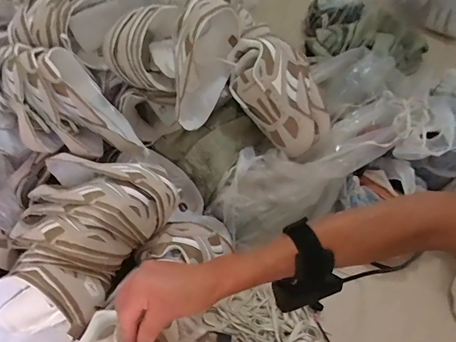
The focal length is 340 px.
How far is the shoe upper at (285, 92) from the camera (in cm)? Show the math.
Edge pixels: (237, 43), (319, 138)
Physical span ≈ 29.4 cm
Span in the image = sqrt((319 - 237)^2 + (138 - 43)^2) = 125 px
Depth = focal length * physical span / span in the image = 340 * 29.4 / 125 = 80.0 cm
